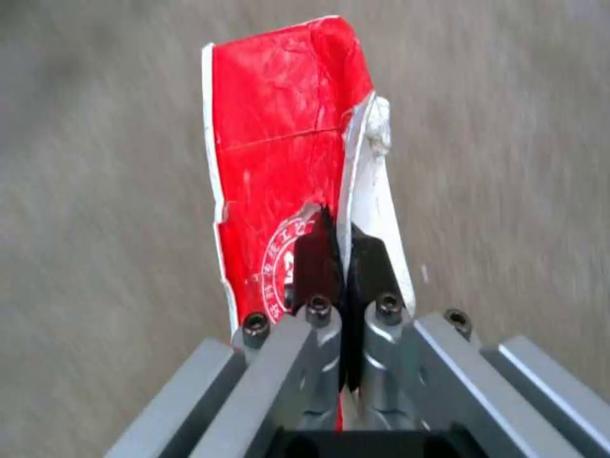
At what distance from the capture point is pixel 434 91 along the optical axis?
0.400 m

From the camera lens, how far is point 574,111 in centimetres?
40.4

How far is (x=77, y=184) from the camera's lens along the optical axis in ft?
1.121

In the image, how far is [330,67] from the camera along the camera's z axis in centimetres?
16.0

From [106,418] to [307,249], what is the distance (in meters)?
0.276

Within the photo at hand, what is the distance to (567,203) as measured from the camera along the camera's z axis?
1.206ft

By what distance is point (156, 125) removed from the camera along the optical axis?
366 mm

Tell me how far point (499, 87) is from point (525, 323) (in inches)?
9.18

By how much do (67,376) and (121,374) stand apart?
50 millimetres

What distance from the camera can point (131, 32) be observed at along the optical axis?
40.0 centimetres

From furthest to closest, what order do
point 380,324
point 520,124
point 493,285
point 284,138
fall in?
point 520,124
point 493,285
point 284,138
point 380,324

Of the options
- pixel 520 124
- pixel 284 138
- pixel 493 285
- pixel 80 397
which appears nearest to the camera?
pixel 284 138

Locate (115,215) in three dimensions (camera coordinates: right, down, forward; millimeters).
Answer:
(-207, -14, 334)

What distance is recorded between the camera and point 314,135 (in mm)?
160

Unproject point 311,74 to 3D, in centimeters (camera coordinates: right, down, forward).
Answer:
(0.3, -6.3, 16.3)

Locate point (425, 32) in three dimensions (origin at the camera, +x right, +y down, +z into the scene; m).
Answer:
(0.166, -0.209, 0.427)

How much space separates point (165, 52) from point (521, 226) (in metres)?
0.464

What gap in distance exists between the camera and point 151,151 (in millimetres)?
357

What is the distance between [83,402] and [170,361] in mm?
80

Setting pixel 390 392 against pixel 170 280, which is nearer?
pixel 390 392

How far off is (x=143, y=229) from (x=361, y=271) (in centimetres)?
29.6

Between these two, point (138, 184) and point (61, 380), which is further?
point (138, 184)

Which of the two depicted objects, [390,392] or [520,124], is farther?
[520,124]
